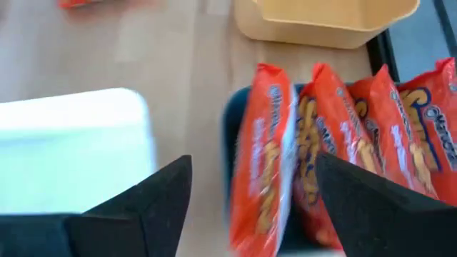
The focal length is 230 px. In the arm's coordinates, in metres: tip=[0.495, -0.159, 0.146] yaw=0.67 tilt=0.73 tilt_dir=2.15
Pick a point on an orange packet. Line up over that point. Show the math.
Orange packet: pixel (265, 147)
Spot straight below the gripper: (240, 178)
Offset right in the picture ≈ 0.016 m
Offset up in the picture ≈ 0.019 m
Picture right, in the arm's axes = (cos(yaw), sin(yaw)) = (cos(0.67), sin(0.67)) = (0.784, 0.621)
Picture up, in the arm's axes = (-sin(yaw), cos(yaw)) = (-0.621, 0.784)
Move = offset right × picture right + offset up × picture up = 0.016 × (0.784, 0.621) + 0.019 × (-0.621, 0.784) = (0.001, 0.025) m
Goal = tip + move = (0.495, -0.159) + (0.001, 0.025) = (0.496, -0.134) m
Length of the move = √(0.001² + 0.025²) = 0.025 m
Lined up before moving (within 0.02 m)? 0.025 ≥ 0.02, so no
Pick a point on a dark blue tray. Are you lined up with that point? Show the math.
Dark blue tray: pixel (295, 243)
Spot straight below the gripper: (240, 178)
Offset right in the picture ≈ 0.061 m
Offset up in the picture ≈ -0.043 m
Picture right, in the arm's axes = (cos(yaw), sin(yaw)) = (cos(0.67), sin(0.67)) = (0.784, 0.621)
Picture up, in the arm's axes = (-sin(yaw), cos(yaw)) = (-0.621, 0.784)
Move = offset right × picture right + offset up × picture up = 0.061 × (0.784, 0.621) + (-0.043) × (-0.621, 0.784) = (0.075, 0.004) m
Goal = tip + move = (0.495, -0.159) + (0.075, 0.004) = (0.570, -0.155) m
Length of the move = √(0.075² + 0.004²) = 0.075 m
Lined up (within 0.02 m)? 0.075 ≥ 0.02, so no
